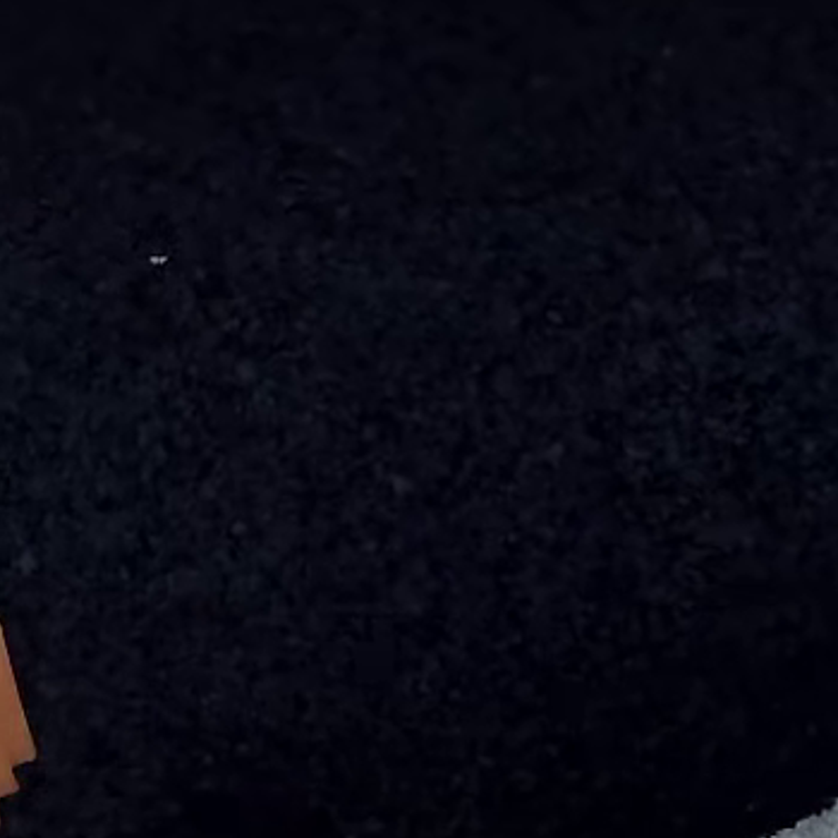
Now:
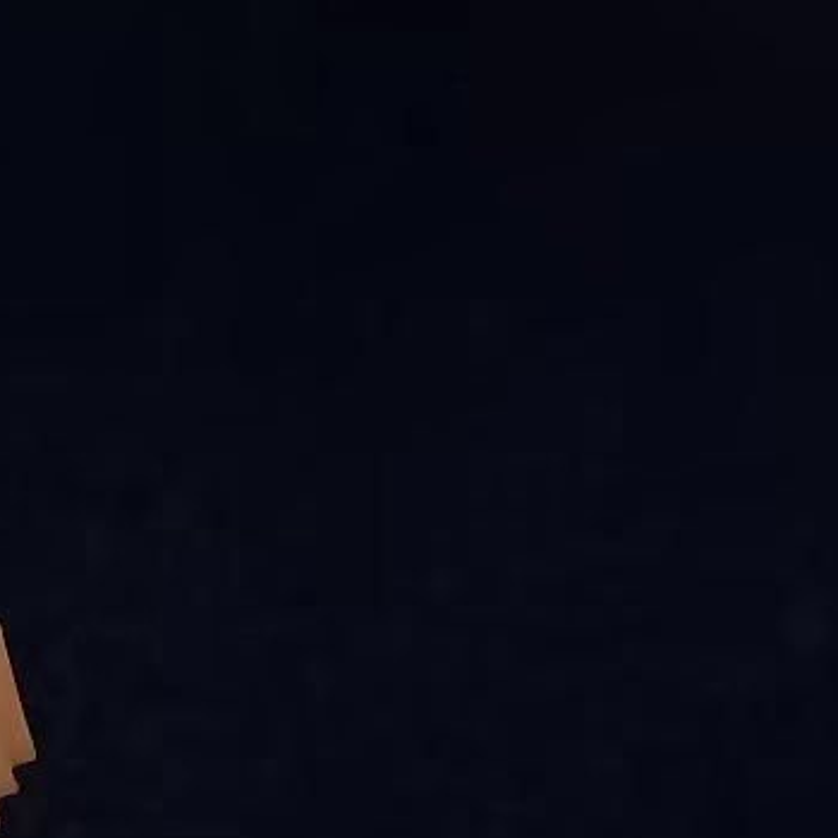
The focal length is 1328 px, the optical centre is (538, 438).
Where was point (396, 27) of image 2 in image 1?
out of view
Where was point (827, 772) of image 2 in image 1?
[675, 73]
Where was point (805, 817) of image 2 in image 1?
[652, 131]
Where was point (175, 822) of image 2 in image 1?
out of view
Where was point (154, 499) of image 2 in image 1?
out of view
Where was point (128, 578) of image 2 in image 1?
out of view
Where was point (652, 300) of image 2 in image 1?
out of view
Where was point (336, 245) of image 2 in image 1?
out of view
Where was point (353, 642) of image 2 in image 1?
[36, 35]
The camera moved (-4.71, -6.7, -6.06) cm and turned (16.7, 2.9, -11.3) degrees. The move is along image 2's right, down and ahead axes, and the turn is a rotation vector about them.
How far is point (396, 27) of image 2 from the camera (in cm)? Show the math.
In image 1: out of view, so can't triangulate
Depth by eye ~ 36.7 cm
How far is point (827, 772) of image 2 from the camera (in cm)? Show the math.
In image 1: (675, 73)
Lens distortion: too large to triangulate
Depth by eye ~ 27.8 cm
